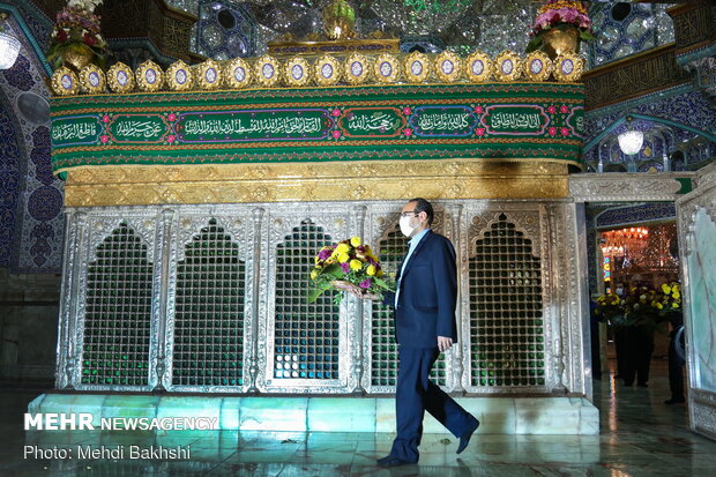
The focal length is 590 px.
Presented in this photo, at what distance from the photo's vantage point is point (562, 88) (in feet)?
15.7

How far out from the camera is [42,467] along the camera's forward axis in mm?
3197

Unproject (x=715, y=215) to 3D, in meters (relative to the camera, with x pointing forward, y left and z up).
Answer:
(4.08, -2.45, 0.16)

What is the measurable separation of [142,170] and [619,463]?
164 inches

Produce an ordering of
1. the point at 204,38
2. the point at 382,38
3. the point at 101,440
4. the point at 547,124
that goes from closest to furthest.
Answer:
the point at 101,440 → the point at 547,124 → the point at 382,38 → the point at 204,38

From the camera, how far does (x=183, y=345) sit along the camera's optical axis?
4.91 meters

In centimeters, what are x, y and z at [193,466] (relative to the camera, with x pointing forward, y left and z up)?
(327, 91, -125)

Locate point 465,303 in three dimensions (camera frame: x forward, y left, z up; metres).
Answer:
(4.73, -0.86, -0.51)

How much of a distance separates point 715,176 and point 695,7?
6.87 metres

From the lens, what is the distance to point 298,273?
16.1 ft

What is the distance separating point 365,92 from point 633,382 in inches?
225

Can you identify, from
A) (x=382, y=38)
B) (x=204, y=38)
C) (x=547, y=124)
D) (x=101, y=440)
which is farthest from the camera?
(x=204, y=38)

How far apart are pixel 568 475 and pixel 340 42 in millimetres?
4561

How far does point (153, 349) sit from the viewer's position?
193 inches

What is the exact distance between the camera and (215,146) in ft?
16.2

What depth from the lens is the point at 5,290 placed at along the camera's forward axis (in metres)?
7.72

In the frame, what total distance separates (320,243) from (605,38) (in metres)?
9.41

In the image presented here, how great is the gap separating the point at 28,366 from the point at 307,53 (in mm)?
5395

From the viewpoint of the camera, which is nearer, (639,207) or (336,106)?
(336,106)

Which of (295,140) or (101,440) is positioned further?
(295,140)

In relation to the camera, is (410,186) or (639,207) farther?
(639,207)

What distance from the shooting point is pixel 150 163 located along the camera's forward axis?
16.5ft

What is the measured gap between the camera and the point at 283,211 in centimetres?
496
